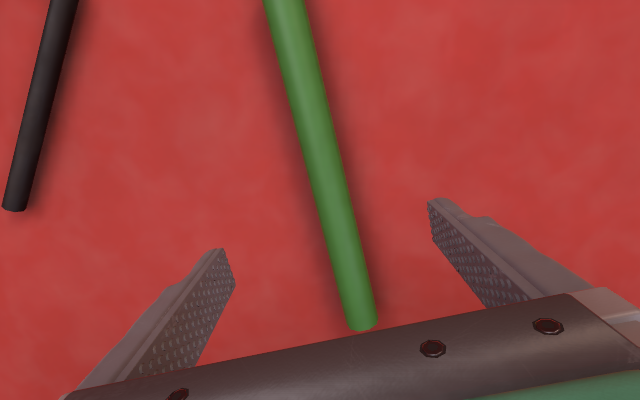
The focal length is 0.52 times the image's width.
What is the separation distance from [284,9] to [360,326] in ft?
1.01

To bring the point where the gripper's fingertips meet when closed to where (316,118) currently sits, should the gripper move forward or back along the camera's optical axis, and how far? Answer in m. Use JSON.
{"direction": "forward", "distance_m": 0.120}

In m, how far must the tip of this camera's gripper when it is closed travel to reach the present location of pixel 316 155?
0.14

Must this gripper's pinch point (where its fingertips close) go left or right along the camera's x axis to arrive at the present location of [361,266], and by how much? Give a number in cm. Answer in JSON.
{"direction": "right", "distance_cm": 3.8}

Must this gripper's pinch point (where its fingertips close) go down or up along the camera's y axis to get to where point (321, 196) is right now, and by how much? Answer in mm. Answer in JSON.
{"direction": "up", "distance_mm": 27}

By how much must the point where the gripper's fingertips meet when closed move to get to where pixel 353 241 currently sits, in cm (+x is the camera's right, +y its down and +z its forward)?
(2.9, 1.7, 15.4)

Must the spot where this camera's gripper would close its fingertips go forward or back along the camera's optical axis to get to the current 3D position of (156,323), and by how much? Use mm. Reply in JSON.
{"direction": "back", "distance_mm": 64}

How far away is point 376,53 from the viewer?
321mm

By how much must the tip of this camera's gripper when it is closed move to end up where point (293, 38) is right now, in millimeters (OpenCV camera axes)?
(-26, -160, 103)

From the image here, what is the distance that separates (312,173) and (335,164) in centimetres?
2.3

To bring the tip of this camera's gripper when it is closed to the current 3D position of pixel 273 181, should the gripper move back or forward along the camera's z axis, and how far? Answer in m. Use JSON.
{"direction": "forward", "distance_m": 0.171}

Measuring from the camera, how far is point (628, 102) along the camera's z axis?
0.33 metres

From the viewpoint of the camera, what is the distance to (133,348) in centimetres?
10.8

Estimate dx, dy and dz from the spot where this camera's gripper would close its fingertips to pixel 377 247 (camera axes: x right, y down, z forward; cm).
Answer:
(5.9, 2.8, 18.8)

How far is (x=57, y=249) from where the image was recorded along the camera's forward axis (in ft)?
1.25

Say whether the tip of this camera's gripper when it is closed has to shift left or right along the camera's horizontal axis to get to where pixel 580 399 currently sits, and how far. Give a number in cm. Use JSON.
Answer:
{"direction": "right", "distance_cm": 3.1}

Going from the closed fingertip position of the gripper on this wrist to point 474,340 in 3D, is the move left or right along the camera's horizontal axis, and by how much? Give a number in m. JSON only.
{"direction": "right", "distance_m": 0.024}

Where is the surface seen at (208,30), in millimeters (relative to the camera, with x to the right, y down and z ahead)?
(-104, -159, 319)

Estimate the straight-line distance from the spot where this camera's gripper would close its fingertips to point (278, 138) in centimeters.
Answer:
18.7
